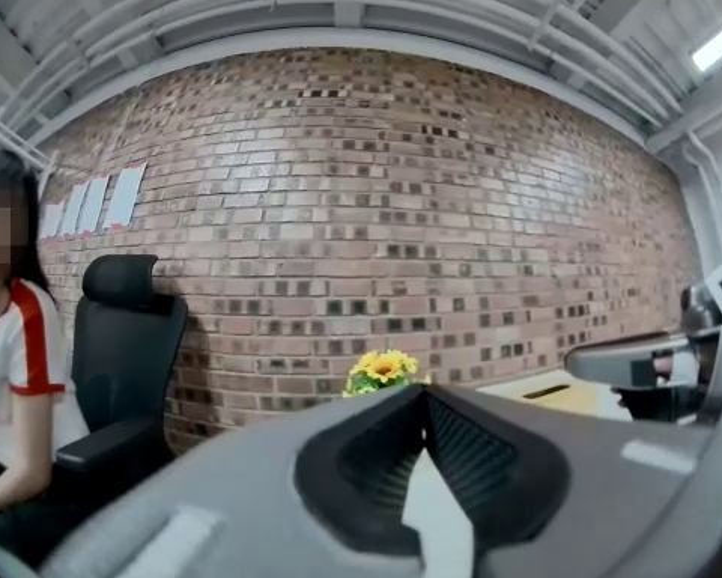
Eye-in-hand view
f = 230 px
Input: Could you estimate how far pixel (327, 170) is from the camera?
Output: It's roughly 73.7 centimetres from the lens.
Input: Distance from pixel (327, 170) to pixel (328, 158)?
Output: It comes to 5.2 centimetres.
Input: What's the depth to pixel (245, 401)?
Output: It's 66.3 centimetres away.
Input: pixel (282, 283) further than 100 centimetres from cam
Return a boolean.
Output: False
